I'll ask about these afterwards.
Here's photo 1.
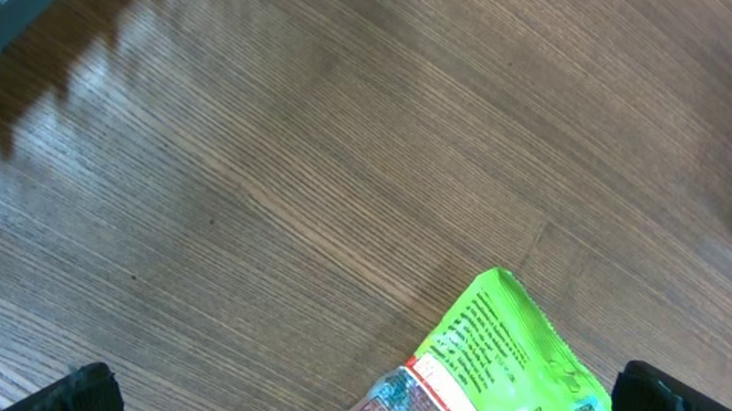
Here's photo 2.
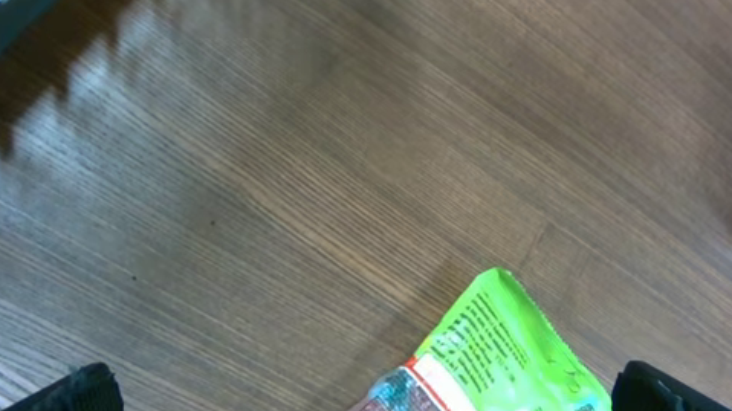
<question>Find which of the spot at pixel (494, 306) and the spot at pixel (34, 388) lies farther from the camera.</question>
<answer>The spot at pixel (494, 306)</answer>
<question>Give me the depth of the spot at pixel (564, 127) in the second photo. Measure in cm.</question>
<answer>Approx. 33.0 cm</answer>
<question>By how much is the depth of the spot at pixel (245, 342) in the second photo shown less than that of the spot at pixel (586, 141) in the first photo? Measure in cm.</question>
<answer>8.5 cm</answer>
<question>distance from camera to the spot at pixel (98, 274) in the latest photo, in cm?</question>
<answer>Approx. 23.4 cm</answer>
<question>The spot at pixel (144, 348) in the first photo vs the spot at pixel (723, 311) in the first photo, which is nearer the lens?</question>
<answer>The spot at pixel (144, 348) in the first photo</answer>
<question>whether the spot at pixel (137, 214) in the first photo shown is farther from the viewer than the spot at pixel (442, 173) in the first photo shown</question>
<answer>No</answer>
